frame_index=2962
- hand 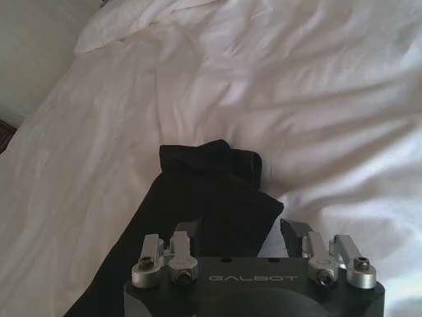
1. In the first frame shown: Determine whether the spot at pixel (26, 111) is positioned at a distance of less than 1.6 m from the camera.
no
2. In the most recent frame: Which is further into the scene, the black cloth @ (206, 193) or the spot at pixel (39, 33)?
The spot at pixel (39, 33) is further.
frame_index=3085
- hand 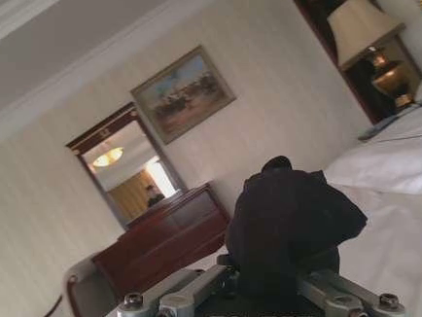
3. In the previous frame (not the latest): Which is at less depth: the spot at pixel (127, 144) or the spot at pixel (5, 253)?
The spot at pixel (127, 144) is nearer.
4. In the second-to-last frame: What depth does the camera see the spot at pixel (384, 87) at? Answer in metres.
That's 0.258 m.
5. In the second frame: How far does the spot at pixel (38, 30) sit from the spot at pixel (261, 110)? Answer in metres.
~1.957 m
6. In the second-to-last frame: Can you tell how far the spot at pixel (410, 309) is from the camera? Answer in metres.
It's roughly 0.175 m from the lens.
